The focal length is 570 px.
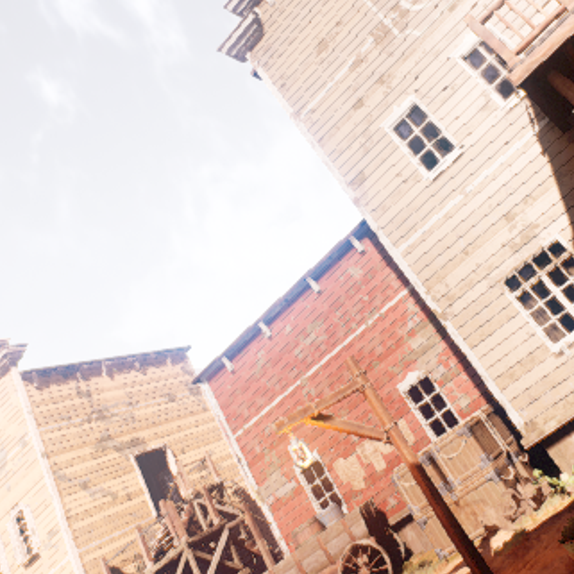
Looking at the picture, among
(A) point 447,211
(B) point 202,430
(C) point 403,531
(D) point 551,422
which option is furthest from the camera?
(B) point 202,430

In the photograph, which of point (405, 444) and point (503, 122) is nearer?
point (405, 444)

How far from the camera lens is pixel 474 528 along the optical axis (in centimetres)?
1188

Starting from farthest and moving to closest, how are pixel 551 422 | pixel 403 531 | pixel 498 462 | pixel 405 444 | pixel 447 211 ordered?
pixel 403 531 → pixel 498 462 → pixel 447 211 → pixel 551 422 → pixel 405 444

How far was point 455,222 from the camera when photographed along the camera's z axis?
431 inches

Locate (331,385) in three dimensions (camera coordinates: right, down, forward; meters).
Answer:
(1.25, 2.48, 16.13)

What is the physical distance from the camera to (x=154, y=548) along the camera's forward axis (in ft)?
67.3

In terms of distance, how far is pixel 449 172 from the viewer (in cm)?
1095

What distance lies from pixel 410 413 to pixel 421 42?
892 cm

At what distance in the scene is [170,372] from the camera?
2644cm

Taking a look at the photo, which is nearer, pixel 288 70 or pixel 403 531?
pixel 288 70

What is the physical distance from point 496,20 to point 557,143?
2.75m

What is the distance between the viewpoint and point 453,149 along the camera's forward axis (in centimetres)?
1153

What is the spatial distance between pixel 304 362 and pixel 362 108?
756 cm

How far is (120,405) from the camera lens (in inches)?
931

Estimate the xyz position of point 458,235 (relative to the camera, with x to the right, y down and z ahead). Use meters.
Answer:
(3.34, -1.06, 10.91)

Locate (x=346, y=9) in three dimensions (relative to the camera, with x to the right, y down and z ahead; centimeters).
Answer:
(136, -637, 1216)

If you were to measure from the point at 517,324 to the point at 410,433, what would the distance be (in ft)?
17.7

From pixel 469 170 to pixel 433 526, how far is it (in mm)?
7130

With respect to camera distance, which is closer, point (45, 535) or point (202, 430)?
point (45, 535)

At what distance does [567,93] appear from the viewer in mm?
7190

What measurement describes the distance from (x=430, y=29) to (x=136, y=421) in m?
18.5

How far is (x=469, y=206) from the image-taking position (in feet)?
35.3
